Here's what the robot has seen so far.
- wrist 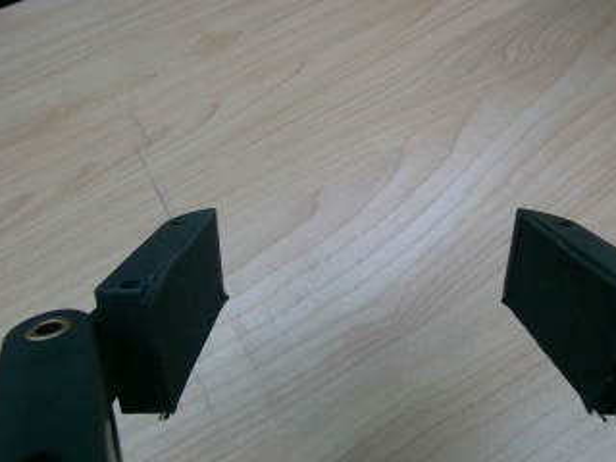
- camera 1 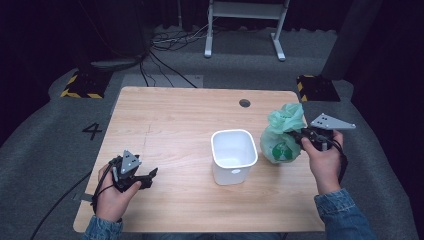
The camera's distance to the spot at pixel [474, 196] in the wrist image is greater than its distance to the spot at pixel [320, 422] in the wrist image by 0.042m.
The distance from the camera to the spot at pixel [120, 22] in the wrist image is 0.332m.
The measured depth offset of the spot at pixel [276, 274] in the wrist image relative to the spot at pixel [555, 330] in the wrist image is 0.109m.
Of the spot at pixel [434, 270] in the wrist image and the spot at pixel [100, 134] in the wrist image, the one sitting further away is the spot at pixel [100, 134] in the wrist image.
